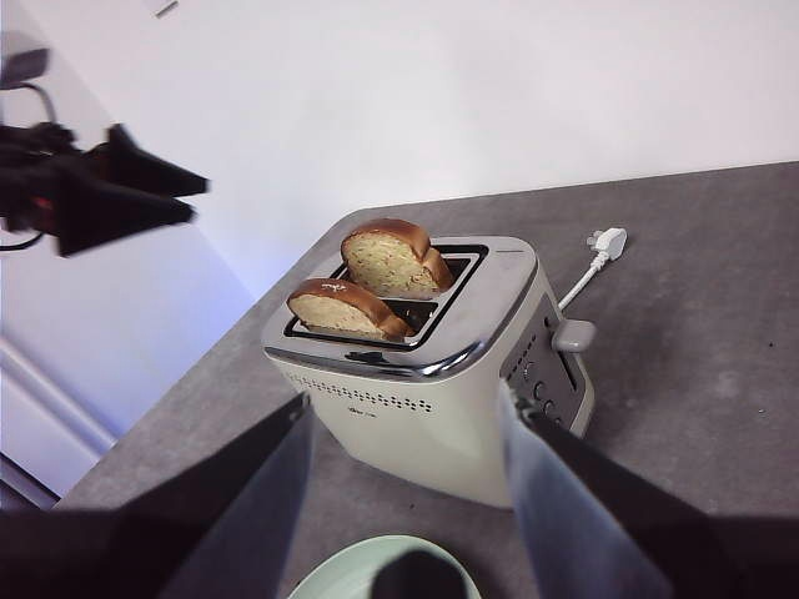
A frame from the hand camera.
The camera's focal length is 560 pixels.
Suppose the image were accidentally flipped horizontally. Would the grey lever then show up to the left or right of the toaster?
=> left
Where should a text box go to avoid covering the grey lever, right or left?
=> left
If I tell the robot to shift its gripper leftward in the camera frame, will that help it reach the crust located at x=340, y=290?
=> yes
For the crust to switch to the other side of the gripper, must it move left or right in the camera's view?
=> right
